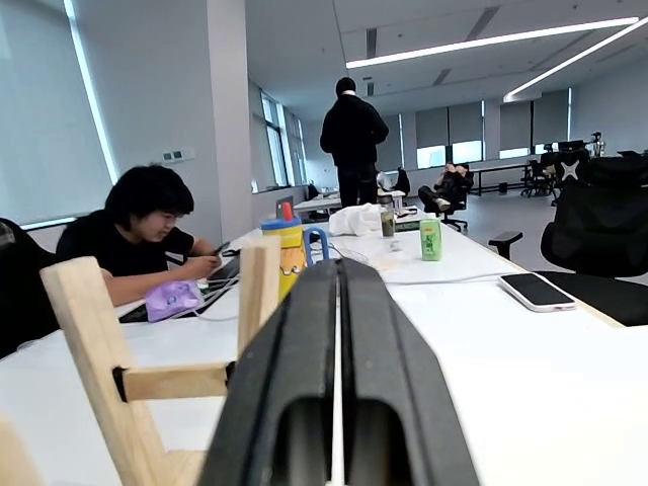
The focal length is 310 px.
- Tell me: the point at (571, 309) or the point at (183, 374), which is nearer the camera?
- the point at (183, 374)
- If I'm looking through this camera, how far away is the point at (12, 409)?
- 45.4 centimetres
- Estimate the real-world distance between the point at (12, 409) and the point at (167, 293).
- 36.6 centimetres
